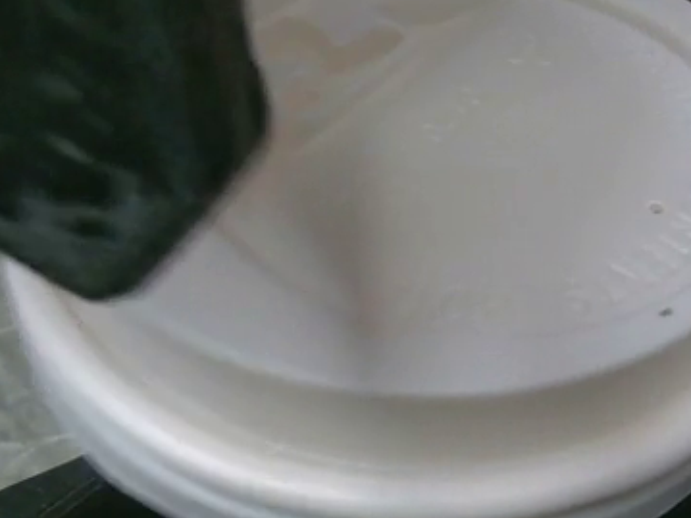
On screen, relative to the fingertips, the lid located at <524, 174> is higher.
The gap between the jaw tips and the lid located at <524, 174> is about 3 in.
